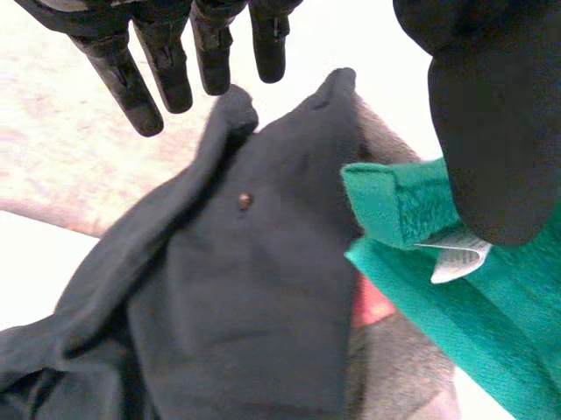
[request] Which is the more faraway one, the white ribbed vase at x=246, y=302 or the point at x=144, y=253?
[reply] Not in this picture
[request] Find the crumpled dark garment and give the pixel.
[reply] x=244, y=289
[request] checking depth order, the point at x=403, y=403 or the point at x=84, y=150 nearer the camera?
[reply] The point at x=403, y=403
